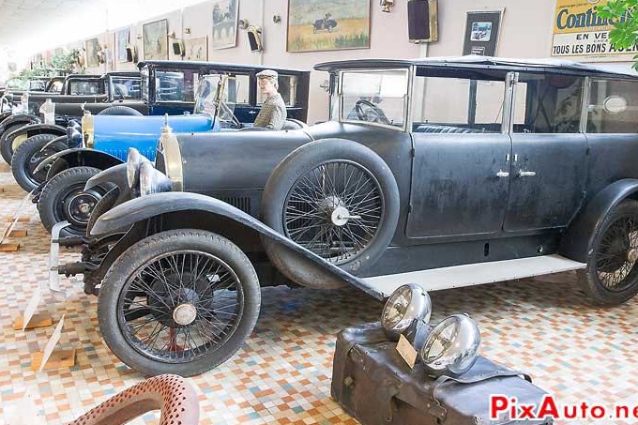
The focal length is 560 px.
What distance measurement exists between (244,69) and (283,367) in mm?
4353

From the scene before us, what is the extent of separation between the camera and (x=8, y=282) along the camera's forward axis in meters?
3.54

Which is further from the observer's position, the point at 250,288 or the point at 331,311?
the point at 331,311

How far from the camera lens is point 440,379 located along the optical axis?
1864mm

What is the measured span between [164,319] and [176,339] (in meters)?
0.32

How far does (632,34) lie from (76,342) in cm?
268

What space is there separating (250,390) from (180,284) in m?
0.55

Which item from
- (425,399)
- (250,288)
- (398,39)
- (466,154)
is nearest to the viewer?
(425,399)

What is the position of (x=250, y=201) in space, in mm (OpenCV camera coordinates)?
(-352, -59, 2943)

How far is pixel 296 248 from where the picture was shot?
2.62 meters

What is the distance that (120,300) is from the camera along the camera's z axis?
240 cm

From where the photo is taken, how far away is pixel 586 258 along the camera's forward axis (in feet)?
11.1

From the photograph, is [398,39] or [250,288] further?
[398,39]

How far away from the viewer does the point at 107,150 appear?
5.13m

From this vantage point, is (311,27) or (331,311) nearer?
(331,311)

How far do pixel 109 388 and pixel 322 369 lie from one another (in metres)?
0.91

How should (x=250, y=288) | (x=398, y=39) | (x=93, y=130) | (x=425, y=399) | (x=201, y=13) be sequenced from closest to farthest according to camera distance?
(x=425, y=399) → (x=250, y=288) → (x=93, y=130) → (x=398, y=39) → (x=201, y=13)

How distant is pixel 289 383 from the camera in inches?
97.2

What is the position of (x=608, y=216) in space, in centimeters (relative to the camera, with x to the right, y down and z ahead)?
(177, 2, 339)

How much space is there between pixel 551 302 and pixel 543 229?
51 cm

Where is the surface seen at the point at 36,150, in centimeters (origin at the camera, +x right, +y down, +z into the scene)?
(-309, -68, 629)

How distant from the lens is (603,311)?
3486mm

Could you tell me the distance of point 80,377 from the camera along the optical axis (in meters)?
2.44
